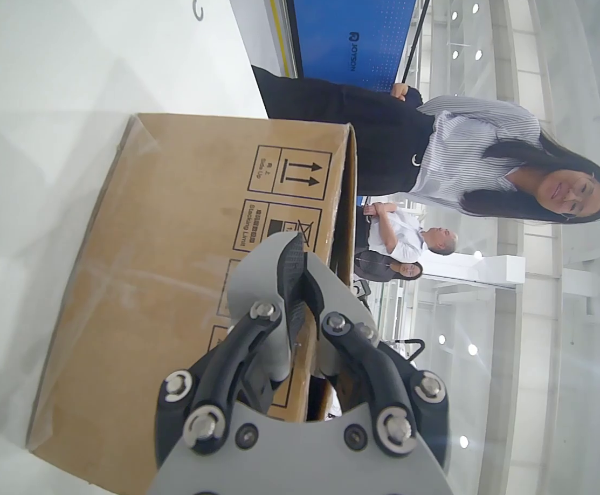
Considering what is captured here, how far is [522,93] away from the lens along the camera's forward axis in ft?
14.210

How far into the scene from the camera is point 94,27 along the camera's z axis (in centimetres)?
14.9

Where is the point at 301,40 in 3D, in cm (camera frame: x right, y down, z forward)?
(0.9, -182.7, 225.6)

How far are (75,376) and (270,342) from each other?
0.429 feet

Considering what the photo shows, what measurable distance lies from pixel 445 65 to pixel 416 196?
5889mm

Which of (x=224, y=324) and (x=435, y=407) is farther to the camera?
(x=224, y=324)

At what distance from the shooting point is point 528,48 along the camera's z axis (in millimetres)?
4481

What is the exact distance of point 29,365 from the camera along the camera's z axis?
0.132 metres

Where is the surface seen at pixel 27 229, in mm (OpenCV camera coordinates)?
(-144, -10, 129)

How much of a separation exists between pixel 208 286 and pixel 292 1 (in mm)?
2654

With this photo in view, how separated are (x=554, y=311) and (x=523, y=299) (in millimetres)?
550

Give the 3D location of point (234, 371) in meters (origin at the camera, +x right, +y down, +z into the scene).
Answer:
(-0.019, 0.036, 0.073)

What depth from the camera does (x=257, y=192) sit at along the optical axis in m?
0.156

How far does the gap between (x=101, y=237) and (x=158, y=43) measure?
0.162 m

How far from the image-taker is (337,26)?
6.804 ft

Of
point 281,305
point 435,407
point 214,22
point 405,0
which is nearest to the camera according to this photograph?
point 435,407

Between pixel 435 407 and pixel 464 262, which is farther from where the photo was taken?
pixel 464 262

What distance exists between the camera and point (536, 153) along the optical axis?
75.3cm

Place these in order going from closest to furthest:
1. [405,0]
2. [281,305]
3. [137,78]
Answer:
[281,305]
[137,78]
[405,0]

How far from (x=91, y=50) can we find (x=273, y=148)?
0.125 metres

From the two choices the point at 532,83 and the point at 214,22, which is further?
the point at 532,83

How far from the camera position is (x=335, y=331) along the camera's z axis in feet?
0.277

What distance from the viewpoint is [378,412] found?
2.35 inches
